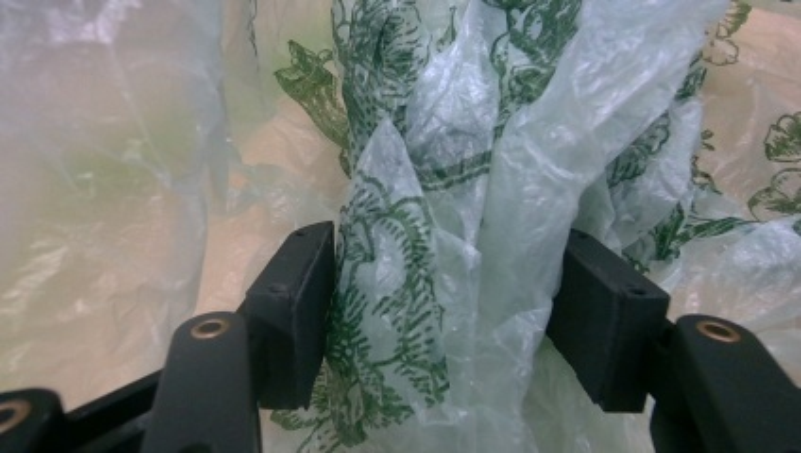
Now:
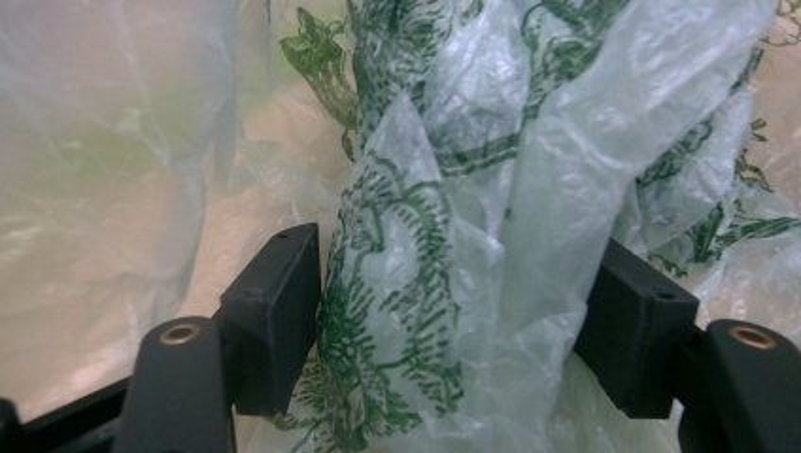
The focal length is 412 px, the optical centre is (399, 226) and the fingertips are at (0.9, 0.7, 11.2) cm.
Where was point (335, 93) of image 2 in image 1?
[329, 116]
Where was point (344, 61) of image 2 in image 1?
[335, 85]
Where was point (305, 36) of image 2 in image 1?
[297, 66]
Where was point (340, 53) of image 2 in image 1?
[331, 79]
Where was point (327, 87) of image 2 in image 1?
[322, 111]
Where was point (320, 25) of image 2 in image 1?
[310, 55]
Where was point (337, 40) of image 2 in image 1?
[327, 67]
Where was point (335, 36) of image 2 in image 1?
[325, 64]
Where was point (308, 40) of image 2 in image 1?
[301, 69]
